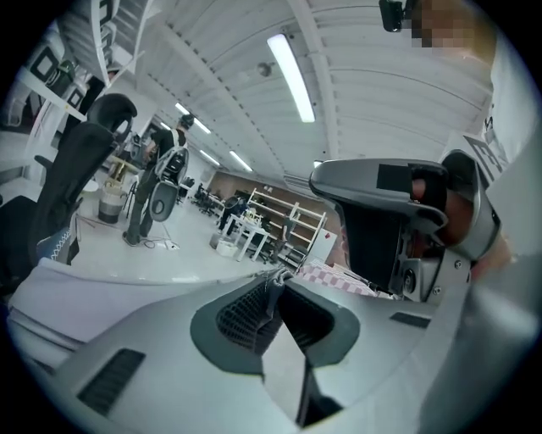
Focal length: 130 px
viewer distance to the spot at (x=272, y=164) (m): 4.03
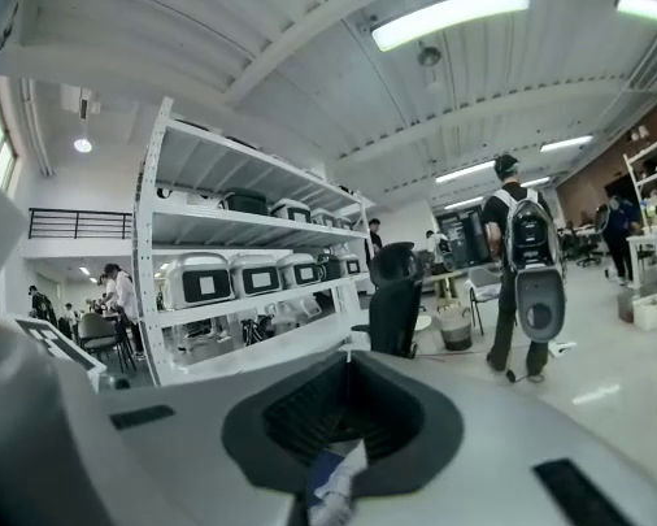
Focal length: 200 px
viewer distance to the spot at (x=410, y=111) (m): 1.89
